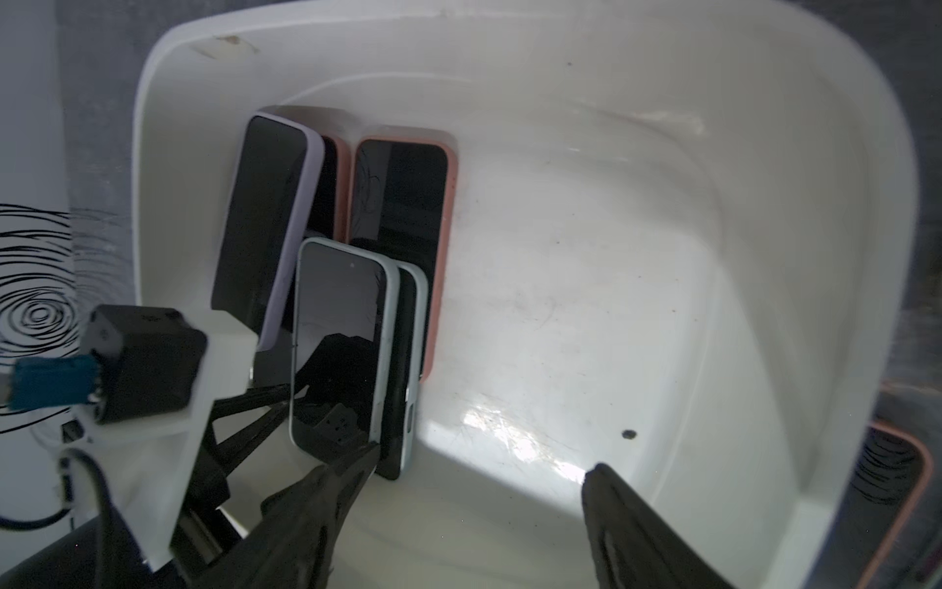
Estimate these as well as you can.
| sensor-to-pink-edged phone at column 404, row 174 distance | 205 mm |
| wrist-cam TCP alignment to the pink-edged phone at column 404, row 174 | left 38 mm / up 58 mm |
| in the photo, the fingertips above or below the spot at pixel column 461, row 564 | above |
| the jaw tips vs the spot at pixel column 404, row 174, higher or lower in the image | lower |
